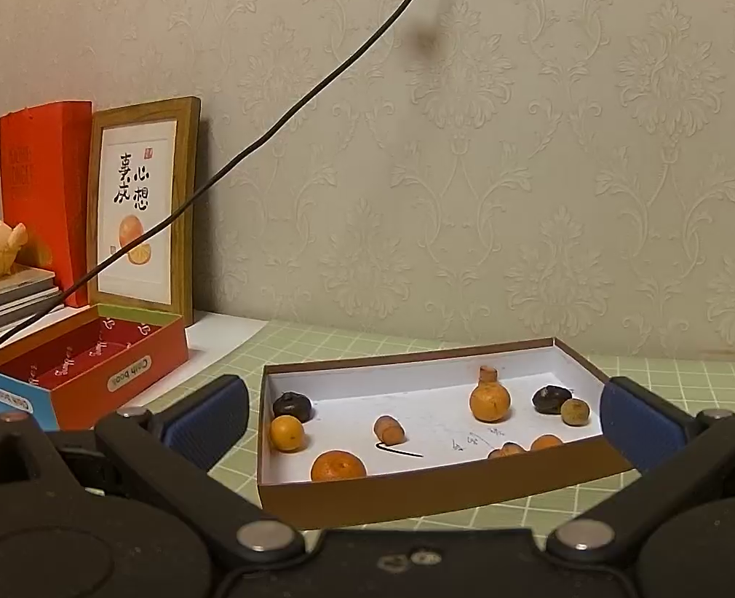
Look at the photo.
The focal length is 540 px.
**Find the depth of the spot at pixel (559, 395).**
51.3 cm

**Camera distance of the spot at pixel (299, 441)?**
48.3 cm

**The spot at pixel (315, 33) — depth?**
69.7 cm

